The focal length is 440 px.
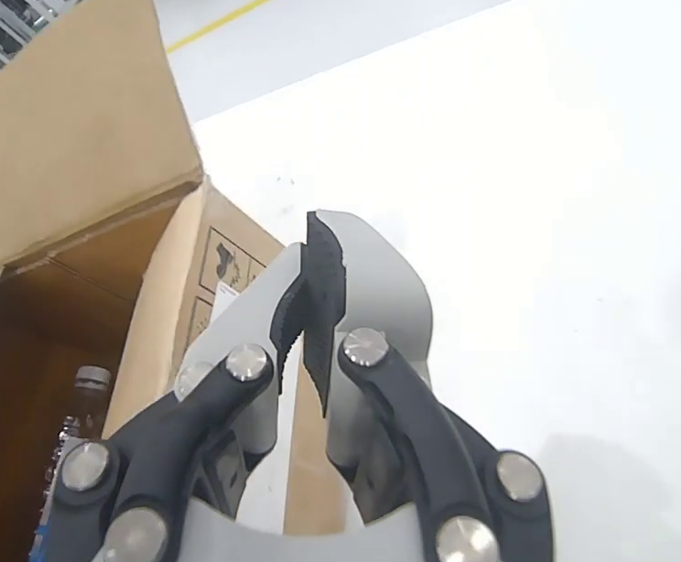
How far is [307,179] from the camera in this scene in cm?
42.7

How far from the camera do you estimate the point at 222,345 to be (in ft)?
0.302

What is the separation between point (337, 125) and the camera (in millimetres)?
438

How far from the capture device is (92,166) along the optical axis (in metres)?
0.266

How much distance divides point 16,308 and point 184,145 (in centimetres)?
24.5

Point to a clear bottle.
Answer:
[83,400]

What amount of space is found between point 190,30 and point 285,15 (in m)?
0.852

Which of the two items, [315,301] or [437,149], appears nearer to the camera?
[315,301]

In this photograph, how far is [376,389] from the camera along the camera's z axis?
0.267 feet

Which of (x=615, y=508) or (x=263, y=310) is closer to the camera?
(x=263, y=310)

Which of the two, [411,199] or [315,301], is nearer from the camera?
[315,301]

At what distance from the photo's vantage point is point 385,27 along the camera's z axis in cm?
154.4

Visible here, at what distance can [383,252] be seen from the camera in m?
0.106

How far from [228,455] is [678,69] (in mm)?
366

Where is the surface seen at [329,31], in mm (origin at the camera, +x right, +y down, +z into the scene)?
(-48, -1032, 1719)

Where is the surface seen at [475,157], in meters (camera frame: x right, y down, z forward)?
(0.104, -0.096, 0.339)

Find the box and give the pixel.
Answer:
(45,144)

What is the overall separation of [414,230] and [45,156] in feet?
0.882

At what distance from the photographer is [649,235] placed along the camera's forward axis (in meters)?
0.256
